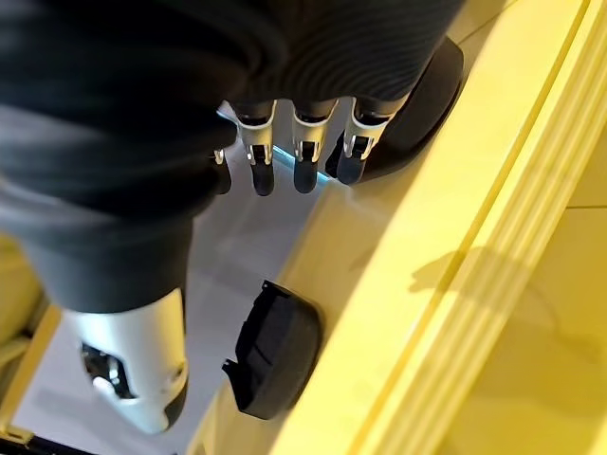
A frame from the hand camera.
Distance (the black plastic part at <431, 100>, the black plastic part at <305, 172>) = 19 centimetres
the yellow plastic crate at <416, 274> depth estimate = 23 centimetres
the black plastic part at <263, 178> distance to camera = 19 centimetres
